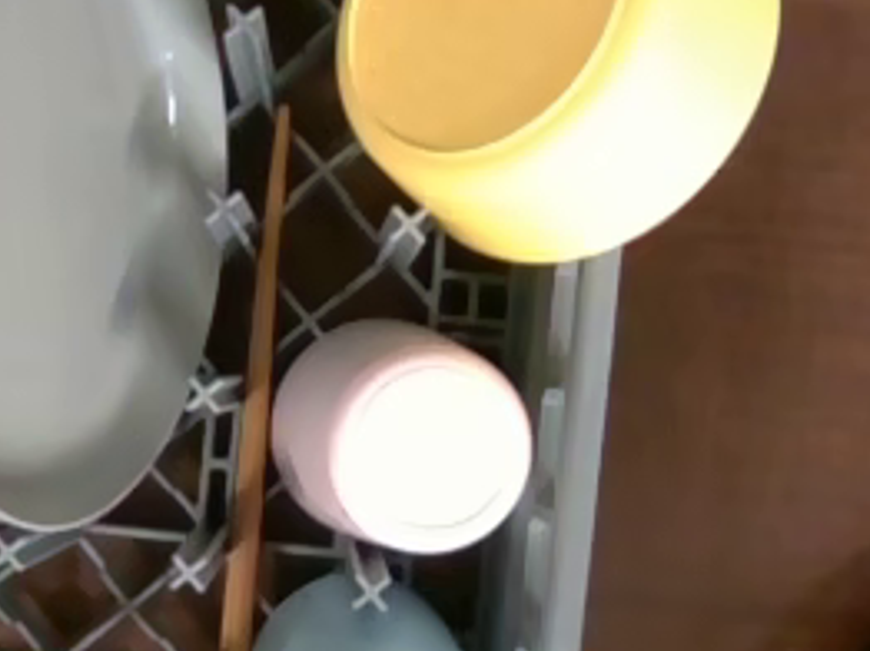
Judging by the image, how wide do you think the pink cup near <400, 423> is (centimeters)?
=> about 7.8 centimeters
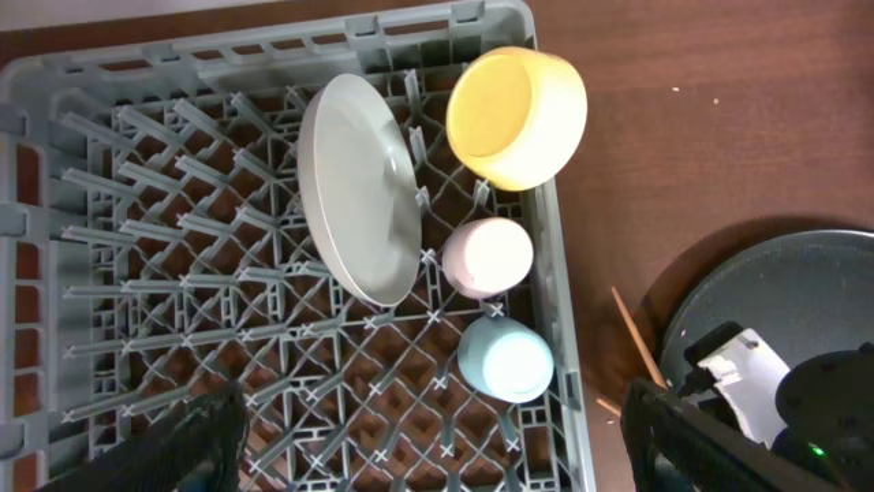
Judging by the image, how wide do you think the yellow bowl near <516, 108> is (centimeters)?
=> about 11.3 centimeters
